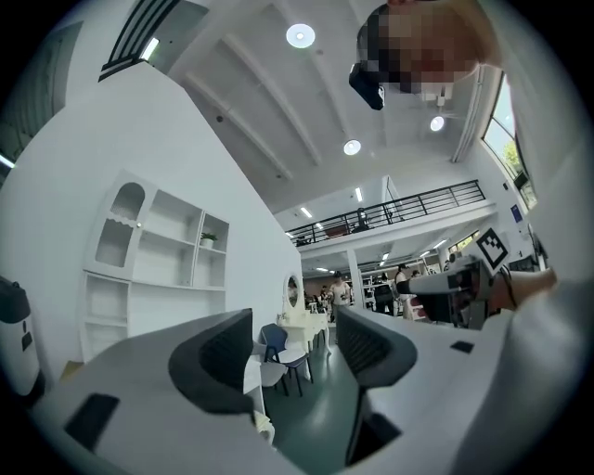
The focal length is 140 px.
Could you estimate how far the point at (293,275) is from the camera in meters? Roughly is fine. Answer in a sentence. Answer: Measured from the camera, the point at (293,275) is 2.5 metres away.
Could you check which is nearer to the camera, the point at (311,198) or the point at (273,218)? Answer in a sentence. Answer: Depth-wise, of the point at (311,198) and the point at (273,218), the nearer is the point at (273,218).
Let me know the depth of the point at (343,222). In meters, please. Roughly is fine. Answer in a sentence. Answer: The scene depth at the point at (343,222) is 5.0 metres.
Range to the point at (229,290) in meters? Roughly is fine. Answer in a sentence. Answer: The point at (229,290) has a depth from the camera of 1.3 metres.
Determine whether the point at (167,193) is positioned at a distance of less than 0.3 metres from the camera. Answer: No.
